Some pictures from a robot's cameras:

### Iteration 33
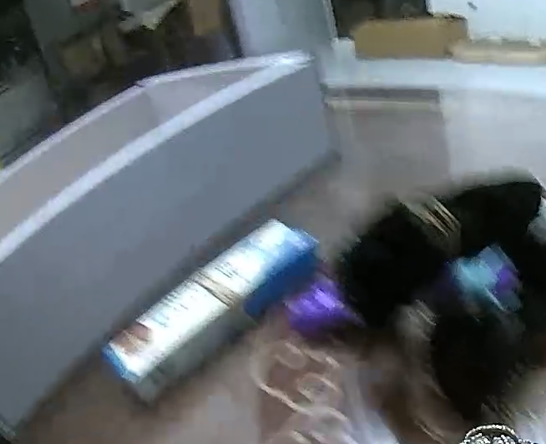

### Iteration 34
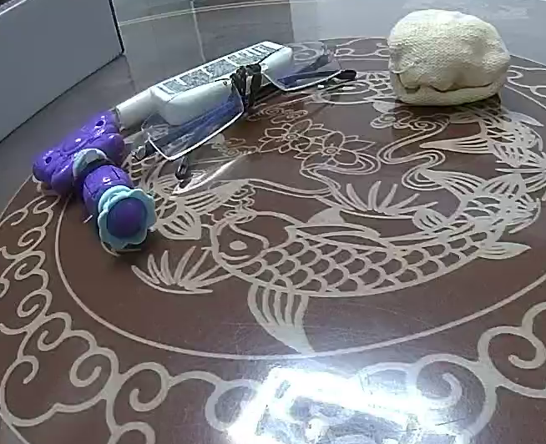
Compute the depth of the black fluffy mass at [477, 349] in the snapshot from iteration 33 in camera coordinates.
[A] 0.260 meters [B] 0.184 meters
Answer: B
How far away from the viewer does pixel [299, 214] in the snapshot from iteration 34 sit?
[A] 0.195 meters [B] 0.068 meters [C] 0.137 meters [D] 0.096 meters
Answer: A
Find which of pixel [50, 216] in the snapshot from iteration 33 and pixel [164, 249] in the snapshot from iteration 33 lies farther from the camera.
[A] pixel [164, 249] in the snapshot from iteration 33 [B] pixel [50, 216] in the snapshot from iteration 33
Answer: A
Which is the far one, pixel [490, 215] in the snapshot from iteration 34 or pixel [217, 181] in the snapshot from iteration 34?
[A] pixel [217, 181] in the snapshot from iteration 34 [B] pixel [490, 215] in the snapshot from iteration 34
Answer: A
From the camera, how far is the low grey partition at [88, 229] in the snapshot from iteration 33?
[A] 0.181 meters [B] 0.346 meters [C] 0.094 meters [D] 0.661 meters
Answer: B
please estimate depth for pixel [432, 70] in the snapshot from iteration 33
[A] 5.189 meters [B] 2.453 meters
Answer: B
